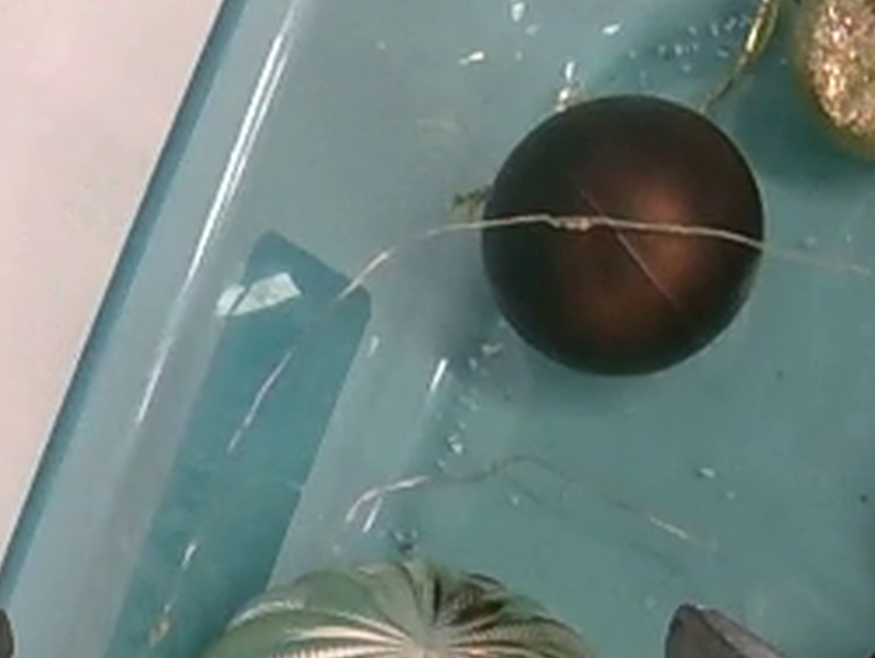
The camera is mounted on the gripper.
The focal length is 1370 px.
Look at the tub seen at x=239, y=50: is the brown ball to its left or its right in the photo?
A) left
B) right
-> B
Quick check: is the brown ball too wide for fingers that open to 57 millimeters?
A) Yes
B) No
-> B
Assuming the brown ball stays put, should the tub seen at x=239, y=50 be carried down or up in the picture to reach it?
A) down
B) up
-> A
